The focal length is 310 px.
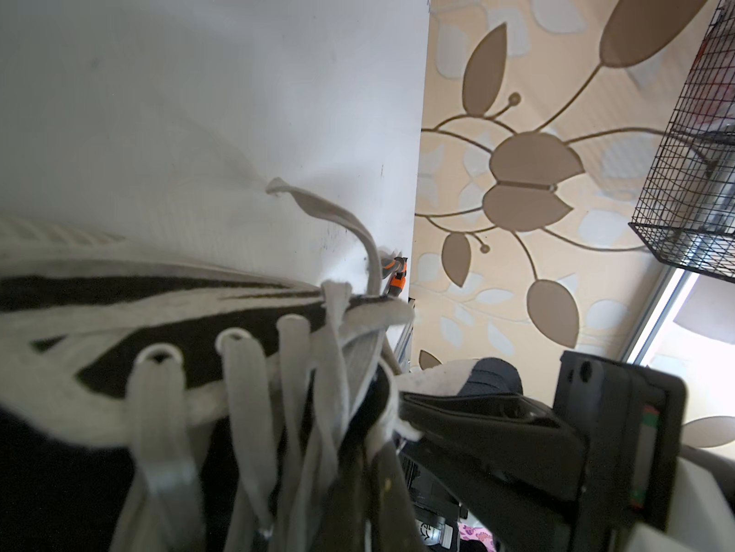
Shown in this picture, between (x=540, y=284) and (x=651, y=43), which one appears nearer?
(x=651, y=43)

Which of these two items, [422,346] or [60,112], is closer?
[60,112]

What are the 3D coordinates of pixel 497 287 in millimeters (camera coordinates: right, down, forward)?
(254, 20, 600)

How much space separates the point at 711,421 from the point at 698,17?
1.992 ft

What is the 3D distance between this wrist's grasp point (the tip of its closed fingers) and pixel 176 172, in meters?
0.11

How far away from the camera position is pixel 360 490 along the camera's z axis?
0.07m

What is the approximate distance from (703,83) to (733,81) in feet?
0.11

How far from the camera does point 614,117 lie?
421 millimetres

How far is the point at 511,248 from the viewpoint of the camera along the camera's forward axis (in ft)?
1.82

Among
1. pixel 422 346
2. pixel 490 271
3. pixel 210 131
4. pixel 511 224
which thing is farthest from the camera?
pixel 422 346

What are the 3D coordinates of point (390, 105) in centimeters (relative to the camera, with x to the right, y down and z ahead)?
(2.4, -16.1, 30.9)

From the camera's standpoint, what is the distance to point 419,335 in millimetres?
731

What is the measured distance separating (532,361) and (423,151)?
46.0 centimetres

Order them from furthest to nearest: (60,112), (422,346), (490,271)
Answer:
(422,346) > (490,271) > (60,112)

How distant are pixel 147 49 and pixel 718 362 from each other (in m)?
0.79

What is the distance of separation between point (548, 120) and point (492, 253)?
216 mm

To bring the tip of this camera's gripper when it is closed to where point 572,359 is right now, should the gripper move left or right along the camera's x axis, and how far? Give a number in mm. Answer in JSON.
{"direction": "right", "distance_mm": 103}

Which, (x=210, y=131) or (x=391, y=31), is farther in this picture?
(x=391, y=31)

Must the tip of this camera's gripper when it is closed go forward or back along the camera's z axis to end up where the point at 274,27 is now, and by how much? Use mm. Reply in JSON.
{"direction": "forward", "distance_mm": 48}

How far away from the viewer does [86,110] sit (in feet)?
0.28

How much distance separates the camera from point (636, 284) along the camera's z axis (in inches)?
19.85

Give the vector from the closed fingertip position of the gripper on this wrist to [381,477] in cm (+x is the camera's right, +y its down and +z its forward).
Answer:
(0.3, -0.5, -2.1)

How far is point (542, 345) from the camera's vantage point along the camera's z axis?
2.033 feet

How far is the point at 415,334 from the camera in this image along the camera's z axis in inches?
28.84

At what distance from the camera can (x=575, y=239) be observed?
509 mm

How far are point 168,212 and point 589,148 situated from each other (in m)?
0.54

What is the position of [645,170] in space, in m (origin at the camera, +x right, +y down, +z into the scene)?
(0.395, -0.140, 0.433)
